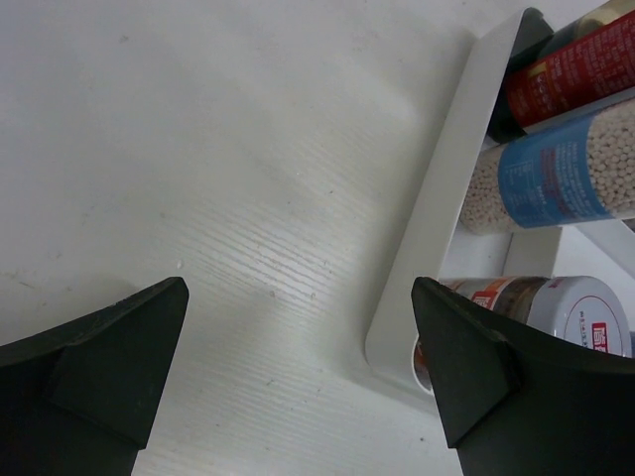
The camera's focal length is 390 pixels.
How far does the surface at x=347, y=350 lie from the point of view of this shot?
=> 0.222 m
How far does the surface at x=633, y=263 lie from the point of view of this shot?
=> 0.347 m
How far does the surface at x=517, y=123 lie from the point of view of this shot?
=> 0.266 m
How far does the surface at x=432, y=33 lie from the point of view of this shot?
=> 0.278 m
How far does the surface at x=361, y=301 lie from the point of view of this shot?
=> 0.229 m
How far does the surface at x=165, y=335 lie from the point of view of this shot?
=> 0.130 m
